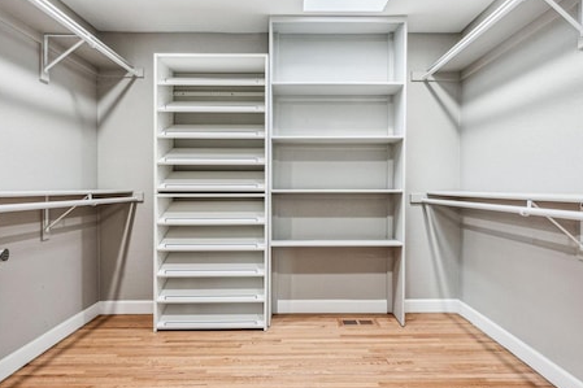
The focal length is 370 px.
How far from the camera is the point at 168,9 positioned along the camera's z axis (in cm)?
247

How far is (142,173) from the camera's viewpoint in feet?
9.49

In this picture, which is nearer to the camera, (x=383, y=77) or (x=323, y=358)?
(x=323, y=358)

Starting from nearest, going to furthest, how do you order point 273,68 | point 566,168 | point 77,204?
point 566,168
point 77,204
point 273,68

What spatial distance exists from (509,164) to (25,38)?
2.85 metres

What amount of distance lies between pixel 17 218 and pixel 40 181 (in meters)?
0.29

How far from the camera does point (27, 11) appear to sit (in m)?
1.95

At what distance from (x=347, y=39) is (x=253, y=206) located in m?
1.44

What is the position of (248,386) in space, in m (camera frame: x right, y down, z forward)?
(-0.21, 0.95, 1.85)

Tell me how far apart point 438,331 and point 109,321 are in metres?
2.31

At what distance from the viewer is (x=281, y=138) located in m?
2.56

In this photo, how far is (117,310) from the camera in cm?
288

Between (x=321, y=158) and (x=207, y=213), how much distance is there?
934 millimetres

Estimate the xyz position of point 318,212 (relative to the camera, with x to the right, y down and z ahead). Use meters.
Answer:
(0.21, 0.14, 2.84)

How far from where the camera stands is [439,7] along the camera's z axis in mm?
2390

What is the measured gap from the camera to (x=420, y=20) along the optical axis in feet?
8.49

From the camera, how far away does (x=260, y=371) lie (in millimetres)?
1994

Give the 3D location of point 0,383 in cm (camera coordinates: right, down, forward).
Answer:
(-144, 94, 190)

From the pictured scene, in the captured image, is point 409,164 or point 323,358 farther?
point 409,164

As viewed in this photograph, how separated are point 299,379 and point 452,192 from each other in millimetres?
1435

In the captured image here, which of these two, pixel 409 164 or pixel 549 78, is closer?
pixel 549 78

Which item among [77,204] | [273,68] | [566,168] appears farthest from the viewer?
[273,68]

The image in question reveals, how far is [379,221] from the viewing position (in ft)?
9.31
